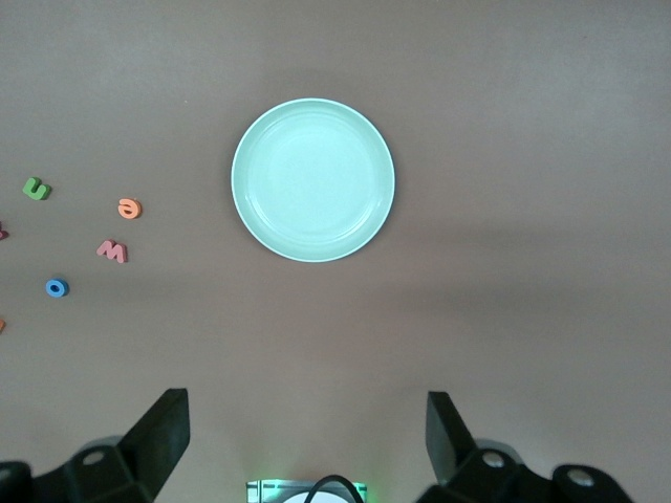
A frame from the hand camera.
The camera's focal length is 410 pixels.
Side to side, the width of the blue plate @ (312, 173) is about 19.6 centimetres.
